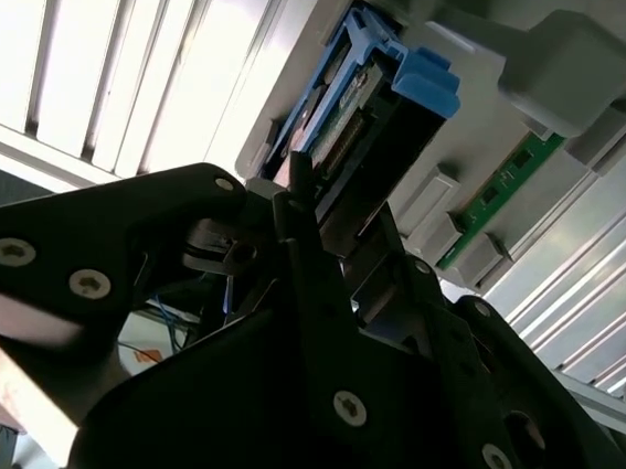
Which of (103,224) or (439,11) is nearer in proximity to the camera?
(103,224)

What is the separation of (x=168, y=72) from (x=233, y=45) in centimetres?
4.6

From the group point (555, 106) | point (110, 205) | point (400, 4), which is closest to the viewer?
point (110, 205)

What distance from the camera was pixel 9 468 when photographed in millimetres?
1957

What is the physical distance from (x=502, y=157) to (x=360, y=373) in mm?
255

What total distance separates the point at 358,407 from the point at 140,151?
0.281 m

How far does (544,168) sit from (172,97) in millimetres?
249

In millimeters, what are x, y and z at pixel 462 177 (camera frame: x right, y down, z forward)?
(100, -39, 296)

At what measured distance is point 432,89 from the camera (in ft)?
0.371

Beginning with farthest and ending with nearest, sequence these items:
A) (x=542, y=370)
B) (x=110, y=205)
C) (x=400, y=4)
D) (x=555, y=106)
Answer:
(x=400, y=4) > (x=555, y=106) > (x=542, y=370) > (x=110, y=205)

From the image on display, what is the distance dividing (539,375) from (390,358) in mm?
44

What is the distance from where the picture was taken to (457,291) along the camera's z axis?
35.5 cm

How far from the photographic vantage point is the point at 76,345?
0.065 m

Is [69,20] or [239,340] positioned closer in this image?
[239,340]

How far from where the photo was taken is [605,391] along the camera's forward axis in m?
0.420

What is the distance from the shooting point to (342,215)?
138mm

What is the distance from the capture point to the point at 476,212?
0.974ft

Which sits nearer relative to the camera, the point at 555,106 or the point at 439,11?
the point at 555,106

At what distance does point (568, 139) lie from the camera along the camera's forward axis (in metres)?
0.284

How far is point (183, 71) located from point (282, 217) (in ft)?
0.675

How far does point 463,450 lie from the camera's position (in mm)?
69

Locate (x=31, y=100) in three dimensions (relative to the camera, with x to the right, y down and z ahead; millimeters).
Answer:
(-189, -90, 284)

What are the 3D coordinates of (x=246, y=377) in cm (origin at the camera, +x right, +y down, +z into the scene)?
(-1.1, 2.3, 7.1)
